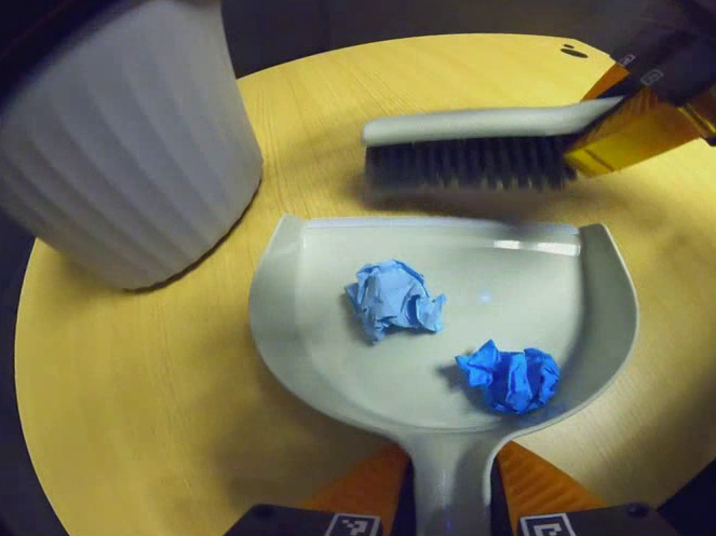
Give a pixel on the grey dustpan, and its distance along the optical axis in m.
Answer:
(537,282), 0.157 m

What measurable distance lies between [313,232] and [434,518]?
161 mm

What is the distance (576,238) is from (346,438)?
0.170m

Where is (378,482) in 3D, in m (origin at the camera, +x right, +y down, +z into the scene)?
(0.002, 0.077, 0.091)

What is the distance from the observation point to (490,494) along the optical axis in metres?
0.079

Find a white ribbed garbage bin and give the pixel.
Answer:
(121,152)

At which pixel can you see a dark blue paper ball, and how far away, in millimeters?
(510, 376), 124 millimeters

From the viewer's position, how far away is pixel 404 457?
106mm

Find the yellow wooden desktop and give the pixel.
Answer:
(126, 389)

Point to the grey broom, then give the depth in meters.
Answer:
(467,149), 0.161 meters

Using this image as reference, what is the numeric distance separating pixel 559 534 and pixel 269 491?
0.476 ft

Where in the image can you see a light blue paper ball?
(394, 298)

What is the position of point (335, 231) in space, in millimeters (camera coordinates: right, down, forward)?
(-13, -22, 186)

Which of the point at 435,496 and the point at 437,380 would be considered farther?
the point at 437,380

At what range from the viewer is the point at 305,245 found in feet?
0.610

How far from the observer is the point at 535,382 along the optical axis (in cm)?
12.1

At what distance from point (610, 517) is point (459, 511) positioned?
0.049 metres

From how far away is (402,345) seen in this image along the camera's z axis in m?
0.156

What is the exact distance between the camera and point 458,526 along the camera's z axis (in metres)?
0.074

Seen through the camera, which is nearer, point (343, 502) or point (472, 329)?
point (343, 502)

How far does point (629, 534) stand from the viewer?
35 mm

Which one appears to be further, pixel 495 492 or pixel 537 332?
pixel 537 332

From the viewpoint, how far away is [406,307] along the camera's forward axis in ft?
0.496
